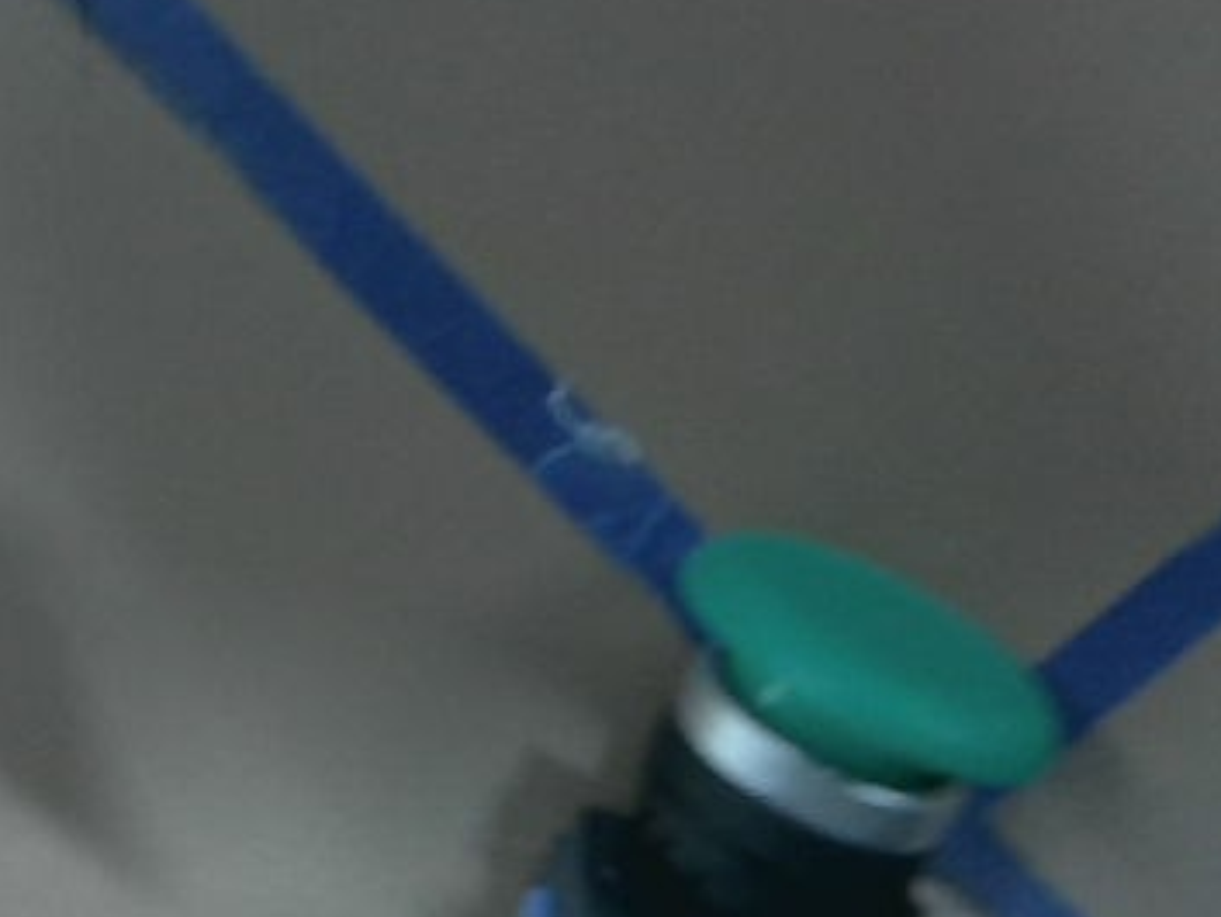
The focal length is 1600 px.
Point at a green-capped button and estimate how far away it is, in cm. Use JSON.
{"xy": [859, 666], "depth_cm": 14.3}
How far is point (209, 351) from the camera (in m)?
0.173
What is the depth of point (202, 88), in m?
0.167
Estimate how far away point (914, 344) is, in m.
0.171
